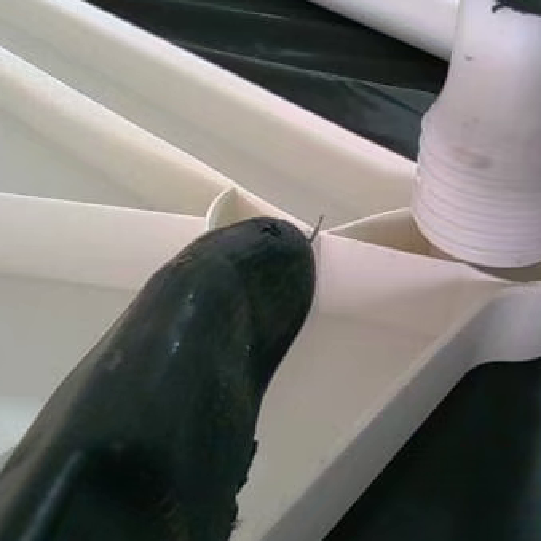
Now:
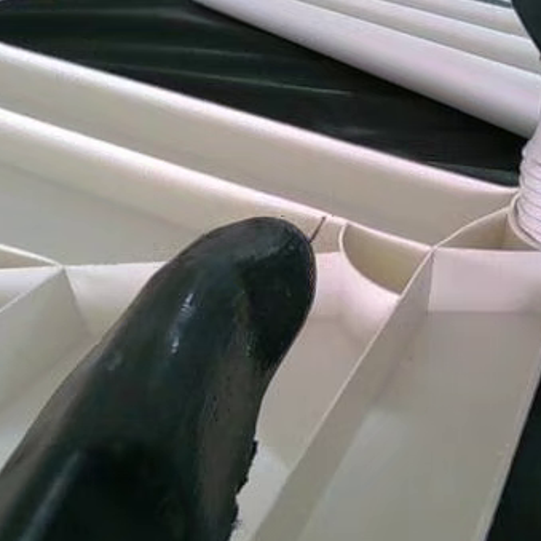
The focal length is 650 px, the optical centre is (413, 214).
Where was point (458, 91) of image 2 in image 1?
[405, 28]
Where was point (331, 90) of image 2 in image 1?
[275, 19]
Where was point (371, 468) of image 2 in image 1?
hidden
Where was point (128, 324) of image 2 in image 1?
on the gripper
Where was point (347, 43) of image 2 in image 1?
out of view
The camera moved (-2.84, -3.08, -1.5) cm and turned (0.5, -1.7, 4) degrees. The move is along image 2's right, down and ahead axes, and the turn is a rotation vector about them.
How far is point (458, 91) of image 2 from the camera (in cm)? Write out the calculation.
Match in image 1: (405, 28)
Lens distortion: small
With the camera's turn undone = (405, 28) rotated by (-0.5, 1.7, -4) degrees = (412, 34)
Disparity in y = 34 − 91 = -57 px
Pixels from centre = 34 − 214 = -180 px
Depth = (focal length × move down − pixels from centre × move ahead) ÷ disparity = (650 × (-3.08) − (-180) × (-1.5)) ÷ (-57) = (-2002 − 270) ÷ (-57) = -2272 ÷ (-57) = 39.9 cm
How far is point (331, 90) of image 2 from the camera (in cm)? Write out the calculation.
Match in image 1: (275, 19)
Lens distortion: small
With the camera's turn undone = (275, 19) rotated by (-0.5, 1.7, -4) degrees = (282, 36)
Disparity in y = 36 − 90 = -54 px
Pixels from centre = 36 − 214 = -178 px
Depth = (focal length × move down − pixels from centre × move ahead) ÷ disparity = (650 × (-3.08) − (-178) × (-1.5)) ÷ (-54) = (-2002 − 267) ÷ (-54) = -2269 ÷ (-54) = 42.0 cm
